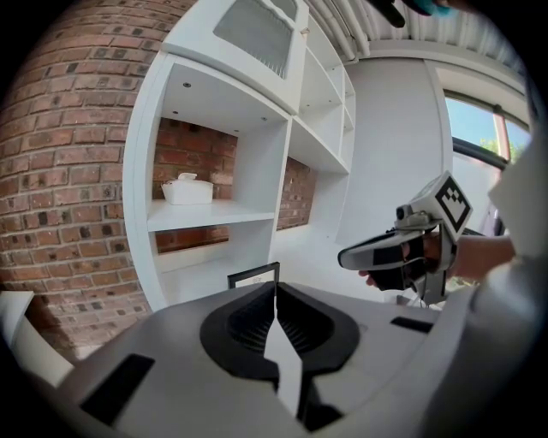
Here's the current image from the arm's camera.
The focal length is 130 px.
(1) What depth does the camera see the point at <309, 103> at (centimetres)? Roughly is fine. Number only.
Solution: 56
(2) What's the distance to the point at <240, 208> from the camera position (centimetres)? Roughly is fine. Number only.
Solution: 31
(3) Quick check: how far is the point at <195, 278> from the point at <309, 103> (centimetres)? Roughly is fine. Number only.
Solution: 96
